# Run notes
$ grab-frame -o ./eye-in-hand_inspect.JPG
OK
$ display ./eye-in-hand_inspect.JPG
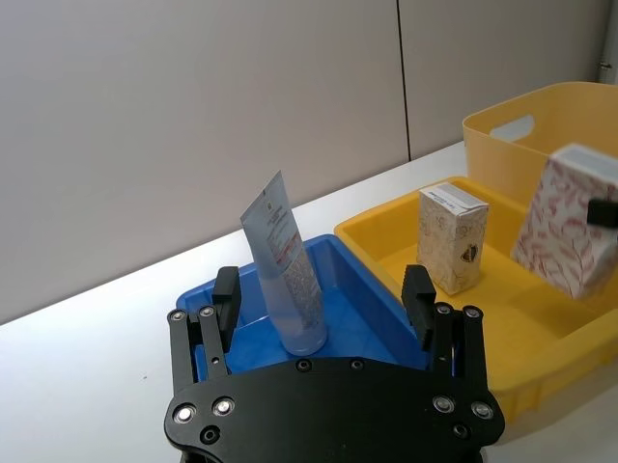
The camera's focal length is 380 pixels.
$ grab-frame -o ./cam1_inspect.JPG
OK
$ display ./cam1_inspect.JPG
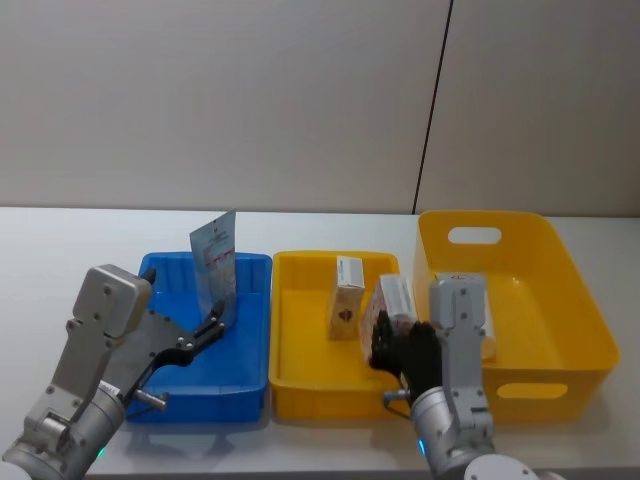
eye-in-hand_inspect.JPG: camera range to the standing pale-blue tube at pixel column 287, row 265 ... 10.7 inches
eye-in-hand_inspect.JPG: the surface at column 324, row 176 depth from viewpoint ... 23.0 inches
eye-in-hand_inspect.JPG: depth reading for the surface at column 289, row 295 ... 11.0 inches
